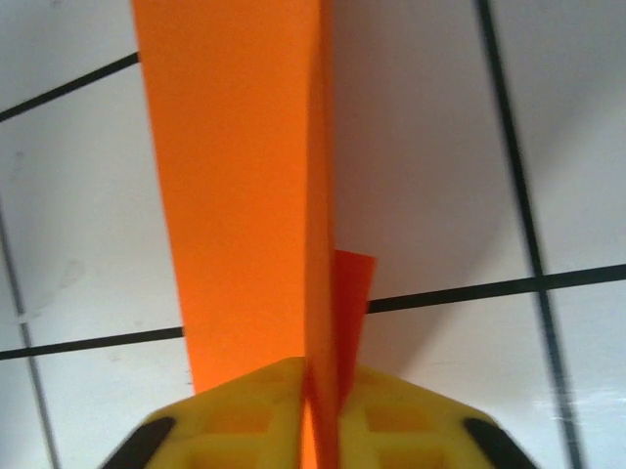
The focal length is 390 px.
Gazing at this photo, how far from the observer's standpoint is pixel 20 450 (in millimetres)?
177

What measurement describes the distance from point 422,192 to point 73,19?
14.4 cm

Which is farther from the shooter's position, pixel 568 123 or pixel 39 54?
pixel 39 54

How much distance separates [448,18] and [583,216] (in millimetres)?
64

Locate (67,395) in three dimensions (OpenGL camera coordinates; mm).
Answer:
(-105, -68, -164)

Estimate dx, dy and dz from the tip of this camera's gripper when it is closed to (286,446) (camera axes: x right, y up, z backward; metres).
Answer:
(-0.005, 0.003, 0.036)

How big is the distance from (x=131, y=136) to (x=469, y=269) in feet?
0.406

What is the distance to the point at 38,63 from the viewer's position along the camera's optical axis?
0.152 meters

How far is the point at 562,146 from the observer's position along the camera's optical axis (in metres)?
0.098

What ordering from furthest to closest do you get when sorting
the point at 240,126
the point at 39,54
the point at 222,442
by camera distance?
the point at 39,54, the point at 240,126, the point at 222,442

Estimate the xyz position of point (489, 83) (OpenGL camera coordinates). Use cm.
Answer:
(4.8, 4.1, -10.3)

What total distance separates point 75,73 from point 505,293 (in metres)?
0.168

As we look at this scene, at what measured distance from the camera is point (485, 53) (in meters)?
0.102

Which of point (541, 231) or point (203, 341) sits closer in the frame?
point (541, 231)

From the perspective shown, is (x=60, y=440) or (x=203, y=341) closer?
(x=203, y=341)

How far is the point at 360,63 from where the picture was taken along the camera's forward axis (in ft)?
0.370

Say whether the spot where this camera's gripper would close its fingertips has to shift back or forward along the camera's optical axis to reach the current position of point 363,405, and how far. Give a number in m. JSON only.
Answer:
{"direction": "back", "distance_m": 0.026}

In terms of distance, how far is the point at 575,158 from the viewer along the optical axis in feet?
0.321

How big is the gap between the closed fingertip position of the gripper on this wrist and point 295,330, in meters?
0.033

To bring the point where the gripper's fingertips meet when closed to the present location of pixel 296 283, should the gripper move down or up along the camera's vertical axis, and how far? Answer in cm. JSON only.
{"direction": "up", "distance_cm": 1.9}

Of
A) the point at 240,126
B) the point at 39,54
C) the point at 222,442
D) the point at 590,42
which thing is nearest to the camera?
the point at 222,442

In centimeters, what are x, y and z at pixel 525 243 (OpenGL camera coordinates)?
(5.8, -0.2, -10.3)

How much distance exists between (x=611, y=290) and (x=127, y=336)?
0.523 feet

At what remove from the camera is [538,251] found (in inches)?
4.04

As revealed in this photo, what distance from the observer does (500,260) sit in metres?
0.106

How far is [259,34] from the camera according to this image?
0.392 feet
